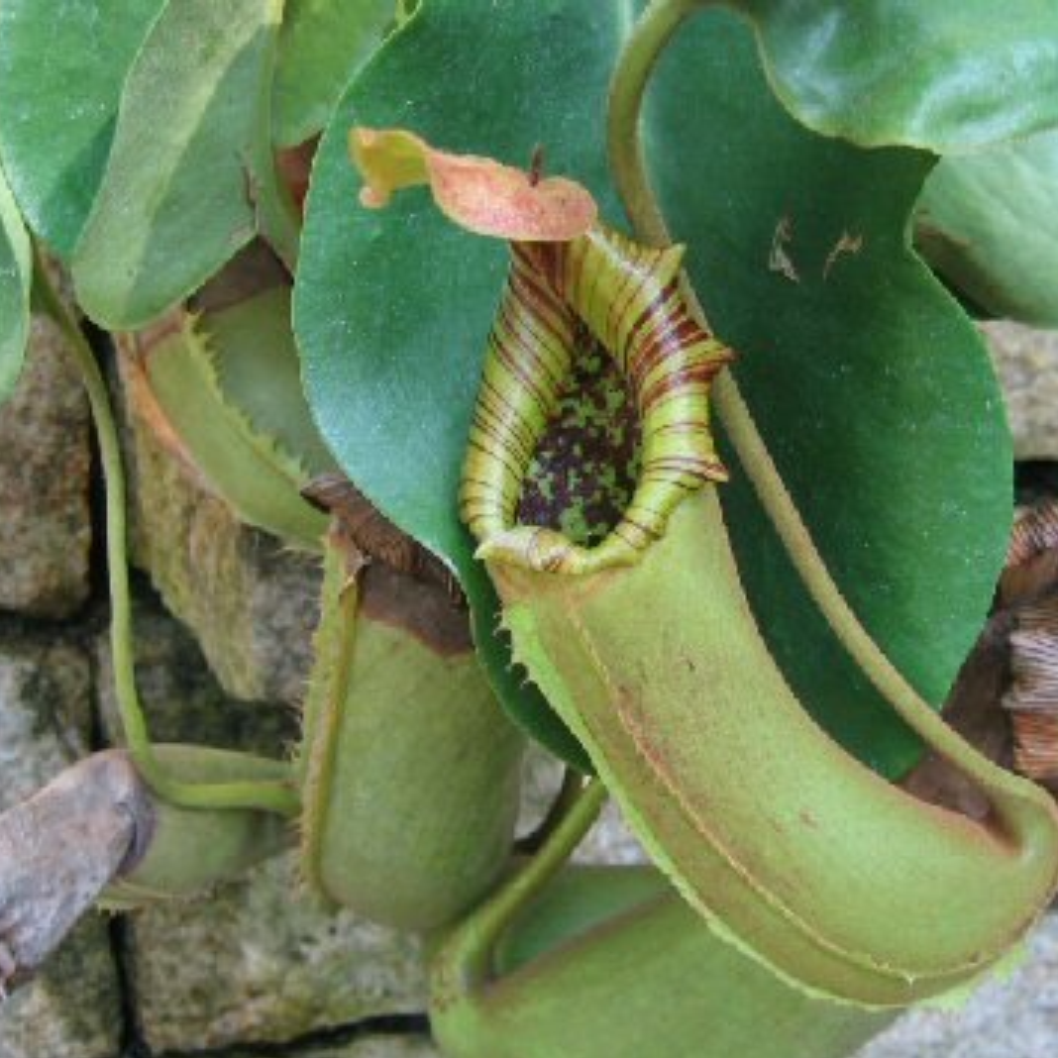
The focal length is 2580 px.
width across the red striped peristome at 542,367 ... 5.2 cm.
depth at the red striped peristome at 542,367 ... 59.9 cm.
